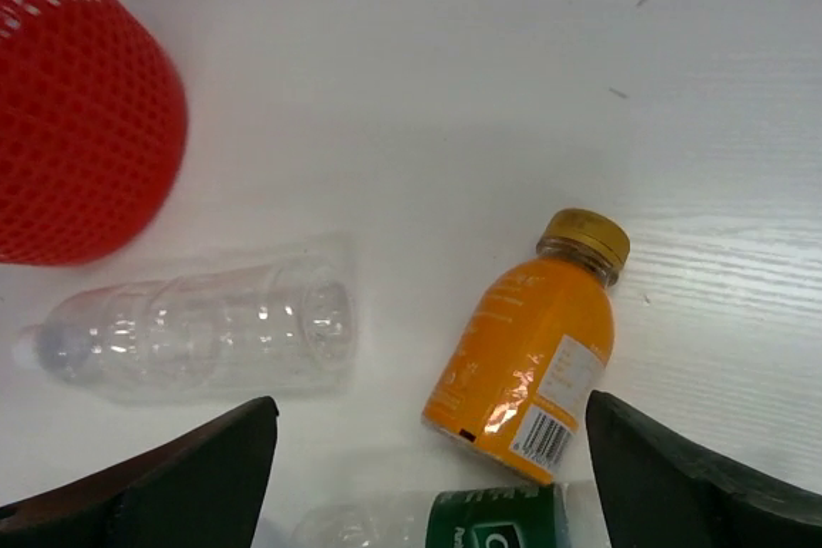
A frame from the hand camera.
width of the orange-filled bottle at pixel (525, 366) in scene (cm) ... 6
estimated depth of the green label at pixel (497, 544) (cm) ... 22
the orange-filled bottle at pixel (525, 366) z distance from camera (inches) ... 9
